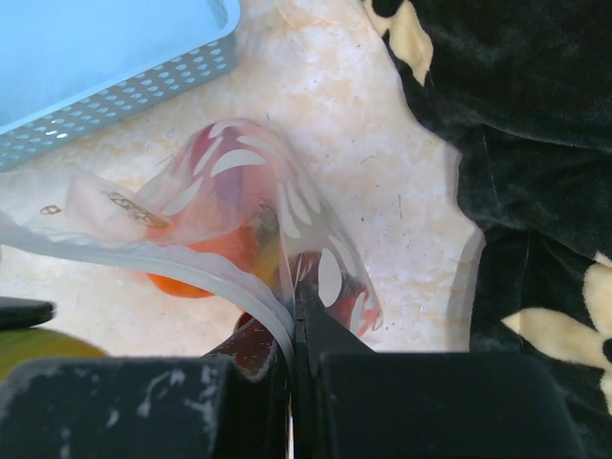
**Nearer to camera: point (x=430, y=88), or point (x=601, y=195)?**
Point (x=601, y=195).

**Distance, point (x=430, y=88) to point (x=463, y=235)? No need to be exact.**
145 mm.

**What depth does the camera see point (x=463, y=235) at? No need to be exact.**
370 mm.

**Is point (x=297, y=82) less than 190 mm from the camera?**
No.

